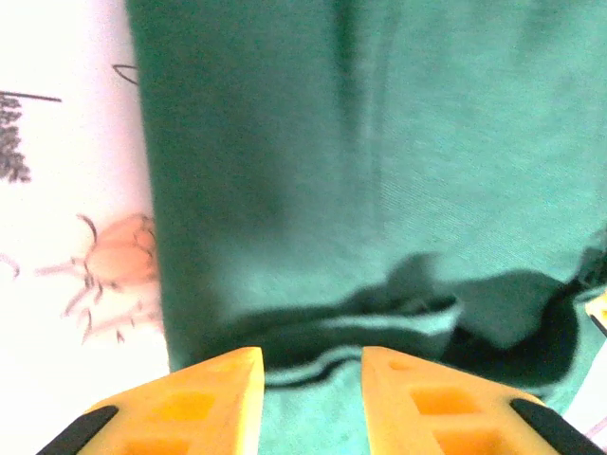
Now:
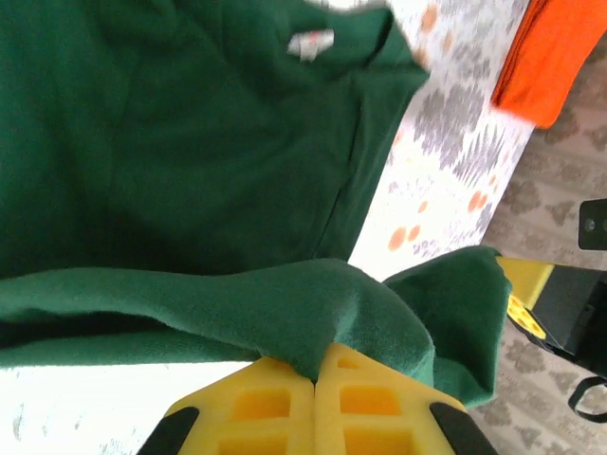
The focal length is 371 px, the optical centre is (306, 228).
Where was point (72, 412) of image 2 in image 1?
out of view
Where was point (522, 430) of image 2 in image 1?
out of view
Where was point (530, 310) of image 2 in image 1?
out of view
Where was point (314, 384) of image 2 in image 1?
on the gripper
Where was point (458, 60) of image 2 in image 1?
out of view
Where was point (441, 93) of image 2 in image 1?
out of view
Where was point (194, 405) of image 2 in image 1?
on the gripper
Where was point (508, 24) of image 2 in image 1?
out of view
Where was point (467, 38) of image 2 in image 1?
out of view
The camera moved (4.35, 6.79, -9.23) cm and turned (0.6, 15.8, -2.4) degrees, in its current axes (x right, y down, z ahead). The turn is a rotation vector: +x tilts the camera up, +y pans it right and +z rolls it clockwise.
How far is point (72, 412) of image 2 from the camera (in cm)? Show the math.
Match in image 1: out of view, so can't triangulate
Depth ≈ 23.7 cm
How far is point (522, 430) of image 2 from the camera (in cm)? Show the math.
Match in image 1: out of view, so can't triangulate
Depth ≈ 70.8 cm
